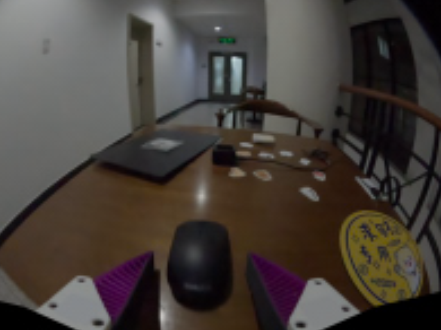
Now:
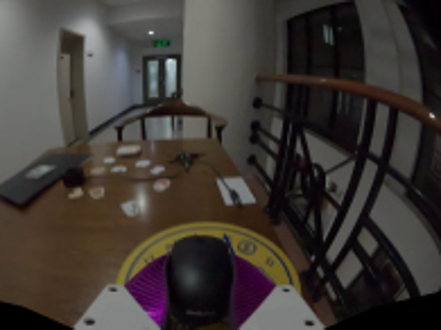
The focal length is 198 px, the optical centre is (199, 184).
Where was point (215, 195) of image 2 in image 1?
[361, 190]
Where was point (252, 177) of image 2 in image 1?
hidden
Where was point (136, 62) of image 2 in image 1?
[202, 56]
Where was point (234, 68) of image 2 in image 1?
[320, 75]
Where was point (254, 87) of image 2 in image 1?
[337, 95]
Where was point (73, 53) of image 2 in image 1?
[141, 40]
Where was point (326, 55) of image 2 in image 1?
[384, 69]
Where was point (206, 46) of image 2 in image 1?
[294, 49]
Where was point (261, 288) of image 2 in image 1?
on the gripper
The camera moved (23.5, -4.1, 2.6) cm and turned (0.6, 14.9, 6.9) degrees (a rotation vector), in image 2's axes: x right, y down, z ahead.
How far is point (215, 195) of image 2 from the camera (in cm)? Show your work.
Match in image 1: (361, 190)
Lens distortion: too large to triangulate
Estimated depth: about 38.2 cm
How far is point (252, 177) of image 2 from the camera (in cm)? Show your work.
Match in image 1: hidden, so can't triangulate
Estimated depth: about 174.3 cm
